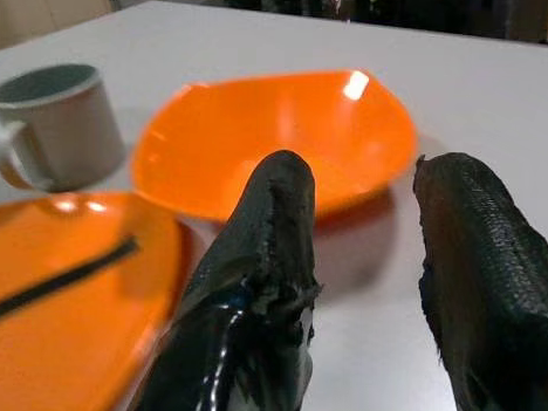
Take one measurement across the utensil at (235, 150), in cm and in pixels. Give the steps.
Real size ≈ 19.1 cm
Edge pixels: (133, 160), (414, 135)
Apparent size = sqrt((414 - 133)^2 + (160 - 135)^2) = 282 px
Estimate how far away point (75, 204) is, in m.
0.346
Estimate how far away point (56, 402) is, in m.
0.227
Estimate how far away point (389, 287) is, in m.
0.274
